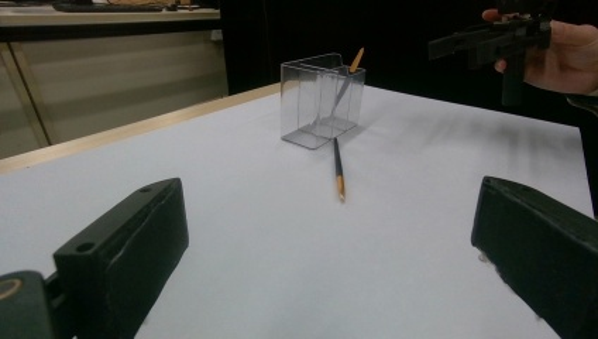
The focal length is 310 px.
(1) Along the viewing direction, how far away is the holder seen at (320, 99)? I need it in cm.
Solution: 37.1 centimetres.
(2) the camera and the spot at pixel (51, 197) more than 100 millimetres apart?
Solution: Yes.
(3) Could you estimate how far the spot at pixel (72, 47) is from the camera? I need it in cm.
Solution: 122.5 centimetres.
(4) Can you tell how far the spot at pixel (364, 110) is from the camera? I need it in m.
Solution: 0.540 metres.
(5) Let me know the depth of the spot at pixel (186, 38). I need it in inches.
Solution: 63.2 inches.
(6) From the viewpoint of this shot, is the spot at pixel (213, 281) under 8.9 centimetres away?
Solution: No.
